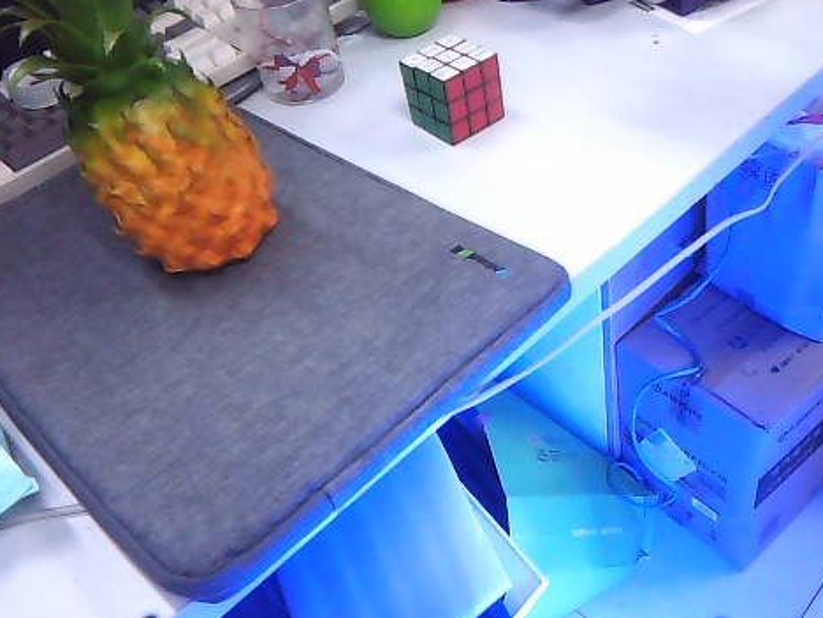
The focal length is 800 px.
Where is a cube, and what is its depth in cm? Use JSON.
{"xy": [451, 81], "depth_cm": 61.4}
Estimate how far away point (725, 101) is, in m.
0.647
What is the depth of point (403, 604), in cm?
95.4
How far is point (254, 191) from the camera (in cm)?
51.6
